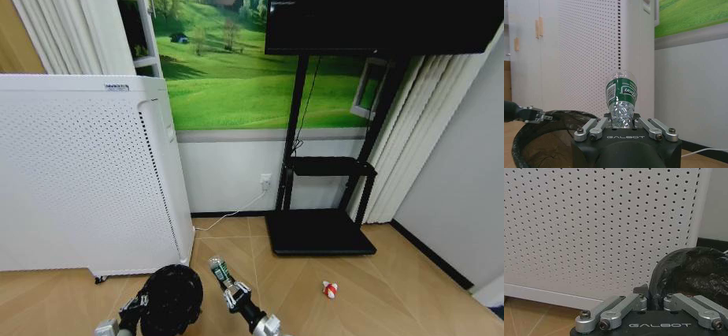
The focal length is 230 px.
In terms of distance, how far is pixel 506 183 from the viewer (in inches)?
18.48

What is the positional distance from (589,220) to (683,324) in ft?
1.134

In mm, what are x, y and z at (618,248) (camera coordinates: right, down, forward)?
(7, -6, 478)

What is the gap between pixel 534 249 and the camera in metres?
0.535

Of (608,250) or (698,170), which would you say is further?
(608,250)

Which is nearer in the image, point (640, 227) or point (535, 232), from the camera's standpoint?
point (640, 227)

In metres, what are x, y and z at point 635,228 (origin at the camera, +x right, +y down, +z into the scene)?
(0.040, -0.047, 0.447)

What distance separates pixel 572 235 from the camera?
490mm

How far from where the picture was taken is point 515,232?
1.722 feet

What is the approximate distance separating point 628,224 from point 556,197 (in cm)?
15.3

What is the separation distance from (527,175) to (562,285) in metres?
0.262

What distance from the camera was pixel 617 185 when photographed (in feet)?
1.354

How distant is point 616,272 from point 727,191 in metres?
0.626

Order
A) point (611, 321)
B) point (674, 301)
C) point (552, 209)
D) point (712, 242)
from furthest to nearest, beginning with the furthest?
point (712, 242) → point (552, 209) → point (674, 301) → point (611, 321)

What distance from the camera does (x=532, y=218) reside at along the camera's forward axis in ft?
1.621

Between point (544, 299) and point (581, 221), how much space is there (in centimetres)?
25.5

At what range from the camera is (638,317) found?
0.548 feet

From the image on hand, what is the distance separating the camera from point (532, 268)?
564 millimetres

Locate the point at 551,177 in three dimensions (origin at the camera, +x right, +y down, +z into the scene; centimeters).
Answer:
(-12.3, -14.4, 43.8)

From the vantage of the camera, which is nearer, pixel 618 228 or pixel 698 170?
pixel 698 170

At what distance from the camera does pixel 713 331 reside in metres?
0.139

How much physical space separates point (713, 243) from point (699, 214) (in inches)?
23.70

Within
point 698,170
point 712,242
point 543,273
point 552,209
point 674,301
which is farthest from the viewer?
point 712,242
